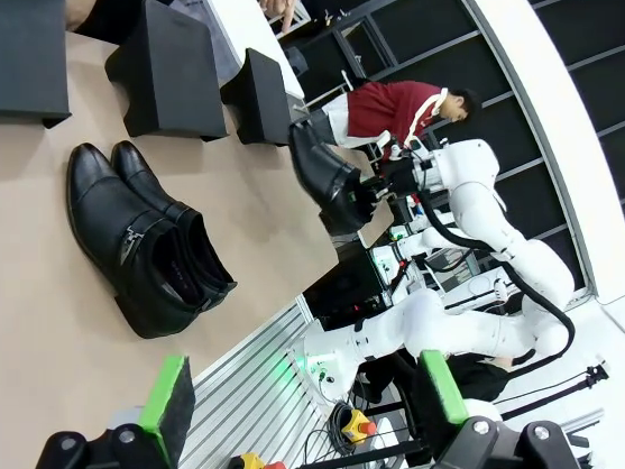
nearer item, the spot at (501, 26) vs the spot at (379, 187): The spot at (379, 187).
estimated depth of the spot at (84, 154): 46 cm.
camera-nearest of the spot at (247, 74) and the spot at (288, 194): The spot at (247, 74).
depth reading for the spot at (402, 56): 425 cm.
the spot at (209, 282) z distance from camera: 51 cm.
